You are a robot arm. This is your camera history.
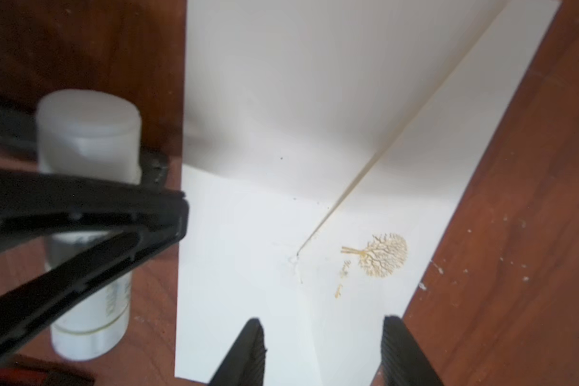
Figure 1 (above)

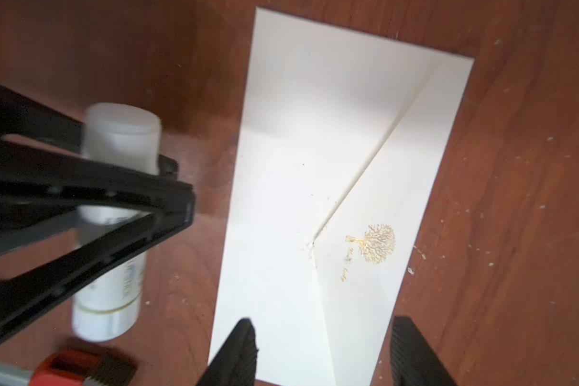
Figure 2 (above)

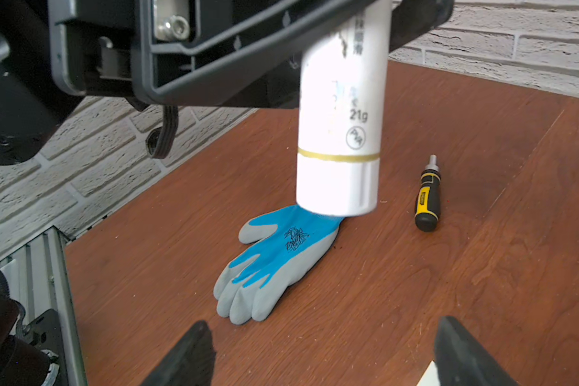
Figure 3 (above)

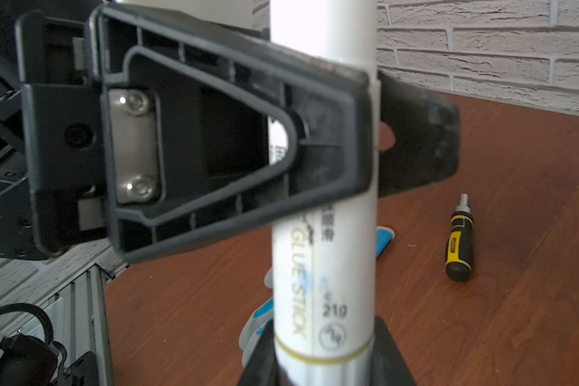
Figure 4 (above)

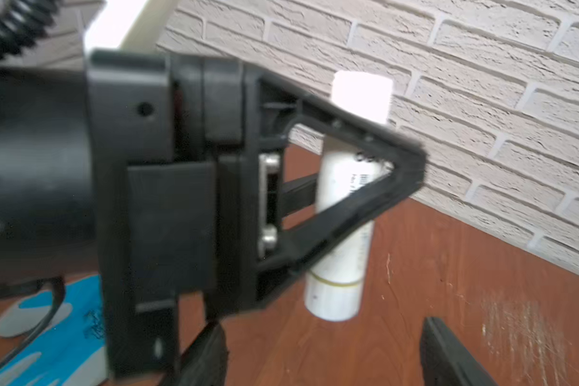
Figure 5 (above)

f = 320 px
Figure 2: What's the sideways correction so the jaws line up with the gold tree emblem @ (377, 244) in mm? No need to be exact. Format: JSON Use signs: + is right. {"right_mm": 34}
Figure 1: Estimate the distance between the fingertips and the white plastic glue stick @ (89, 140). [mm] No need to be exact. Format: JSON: {"result_mm": 80}
